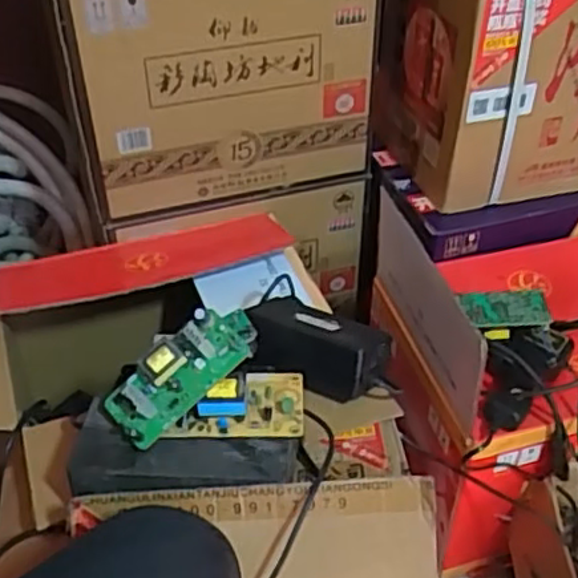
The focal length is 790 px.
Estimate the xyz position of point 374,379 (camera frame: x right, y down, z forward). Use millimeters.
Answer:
(87, 92, 794)

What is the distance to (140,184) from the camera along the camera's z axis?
3.354 feet

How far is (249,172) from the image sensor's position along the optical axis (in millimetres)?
1075

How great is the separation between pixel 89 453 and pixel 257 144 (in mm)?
509

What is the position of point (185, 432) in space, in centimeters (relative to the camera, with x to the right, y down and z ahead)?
(-9.1, 12.7, 69.3)

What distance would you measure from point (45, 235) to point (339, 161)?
23.85 inches

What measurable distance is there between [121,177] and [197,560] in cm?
59.5

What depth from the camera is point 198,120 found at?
1.003 meters

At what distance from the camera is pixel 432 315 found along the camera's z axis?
33.56 inches

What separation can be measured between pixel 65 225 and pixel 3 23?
0.313m

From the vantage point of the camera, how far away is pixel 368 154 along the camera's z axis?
1113 millimetres

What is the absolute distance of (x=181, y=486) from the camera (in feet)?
2.164

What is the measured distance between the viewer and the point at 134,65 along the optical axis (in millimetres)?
938

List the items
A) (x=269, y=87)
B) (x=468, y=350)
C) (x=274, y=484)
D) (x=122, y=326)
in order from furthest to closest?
(x=122, y=326)
(x=269, y=87)
(x=468, y=350)
(x=274, y=484)

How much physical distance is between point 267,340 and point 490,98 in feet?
1.337

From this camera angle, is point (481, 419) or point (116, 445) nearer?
point (116, 445)

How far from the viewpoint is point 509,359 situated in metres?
0.822

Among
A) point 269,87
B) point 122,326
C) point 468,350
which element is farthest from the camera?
point 122,326

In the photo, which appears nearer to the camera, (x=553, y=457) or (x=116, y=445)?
(x=116, y=445)

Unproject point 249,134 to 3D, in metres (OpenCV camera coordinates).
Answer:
(-0.051, -0.200, 1.037)

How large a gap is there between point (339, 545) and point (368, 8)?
0.653m

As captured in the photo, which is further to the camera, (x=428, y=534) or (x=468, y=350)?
(x=468, y=350)

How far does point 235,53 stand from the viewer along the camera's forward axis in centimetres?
96.0
